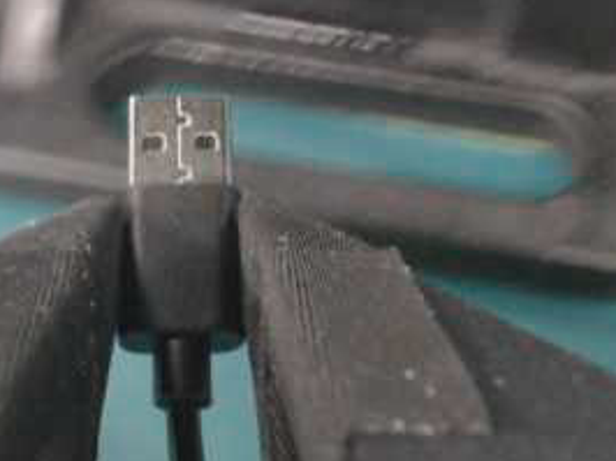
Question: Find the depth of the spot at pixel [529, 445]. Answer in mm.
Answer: 90 millimeters

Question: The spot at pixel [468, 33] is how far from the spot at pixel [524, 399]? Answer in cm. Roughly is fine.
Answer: 13 centimeters

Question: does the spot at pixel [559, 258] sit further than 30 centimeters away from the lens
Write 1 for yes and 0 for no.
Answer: 0

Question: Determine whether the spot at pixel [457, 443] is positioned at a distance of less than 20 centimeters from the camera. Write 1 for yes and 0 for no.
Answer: 1

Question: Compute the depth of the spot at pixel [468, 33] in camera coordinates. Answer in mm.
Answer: 222 millimeters

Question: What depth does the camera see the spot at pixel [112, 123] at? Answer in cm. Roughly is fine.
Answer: 22 centimeters

